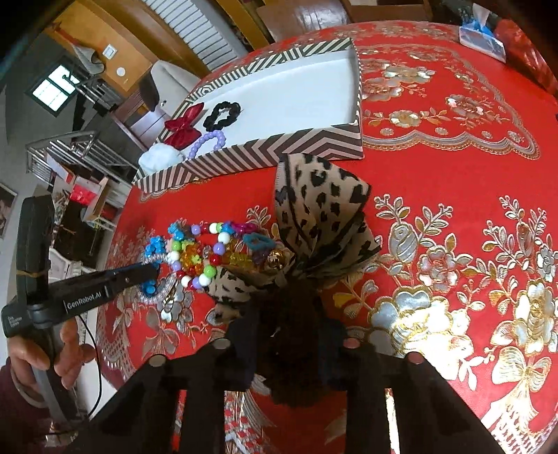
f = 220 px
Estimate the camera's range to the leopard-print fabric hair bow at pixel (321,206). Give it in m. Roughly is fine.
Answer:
0.10
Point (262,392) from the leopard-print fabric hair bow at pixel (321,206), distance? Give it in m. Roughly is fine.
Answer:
0.12
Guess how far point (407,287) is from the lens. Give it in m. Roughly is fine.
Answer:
0.11
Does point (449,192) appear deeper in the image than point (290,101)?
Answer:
no
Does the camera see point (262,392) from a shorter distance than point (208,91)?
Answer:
yes
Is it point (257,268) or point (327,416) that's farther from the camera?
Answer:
point (257,268)
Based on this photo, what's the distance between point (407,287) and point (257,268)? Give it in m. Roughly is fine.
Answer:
0.10
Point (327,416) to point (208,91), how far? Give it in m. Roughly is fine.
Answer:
0.48
